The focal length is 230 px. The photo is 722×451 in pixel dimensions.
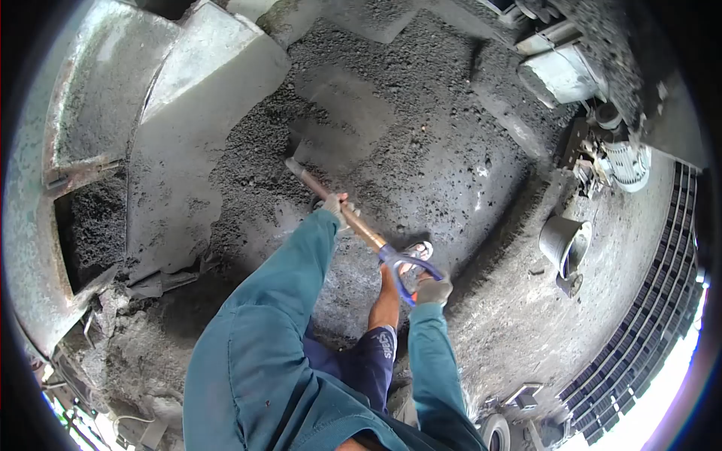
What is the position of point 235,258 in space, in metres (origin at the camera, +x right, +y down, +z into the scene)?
(-0.683, 0.169, 1.147)

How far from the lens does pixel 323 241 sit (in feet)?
1.540

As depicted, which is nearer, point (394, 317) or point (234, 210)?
point (394, 317)

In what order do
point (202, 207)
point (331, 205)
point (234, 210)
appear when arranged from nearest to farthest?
point (331, 205), point (202, 207), point (234, 210)

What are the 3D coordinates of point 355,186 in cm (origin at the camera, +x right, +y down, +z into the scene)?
(-1.0, -17.9, 101.1)

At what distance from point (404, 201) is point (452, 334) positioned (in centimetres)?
69.6

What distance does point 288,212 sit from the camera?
1.068 m

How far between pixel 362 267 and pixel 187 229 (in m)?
0.866

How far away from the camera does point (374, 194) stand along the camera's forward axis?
3.359ft

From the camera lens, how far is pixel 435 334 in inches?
17.71

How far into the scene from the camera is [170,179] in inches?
23.88

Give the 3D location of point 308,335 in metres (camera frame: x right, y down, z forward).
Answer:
(-0.275, 0.598, 1.169)

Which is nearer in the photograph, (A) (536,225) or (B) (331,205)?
(B) (331,205)

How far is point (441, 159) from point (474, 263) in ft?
1.719

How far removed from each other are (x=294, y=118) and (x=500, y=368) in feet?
6.356

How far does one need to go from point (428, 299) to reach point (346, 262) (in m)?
0.650

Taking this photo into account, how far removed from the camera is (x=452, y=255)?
1.089 metres

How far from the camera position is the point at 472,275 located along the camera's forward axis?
3.312 feet

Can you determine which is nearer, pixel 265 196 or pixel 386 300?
pixel 386 300

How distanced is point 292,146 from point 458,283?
101.1 cm

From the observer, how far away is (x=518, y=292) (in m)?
0.937

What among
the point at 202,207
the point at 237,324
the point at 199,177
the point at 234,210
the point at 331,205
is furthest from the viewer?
the point at 234,210

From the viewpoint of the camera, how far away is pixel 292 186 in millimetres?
1020
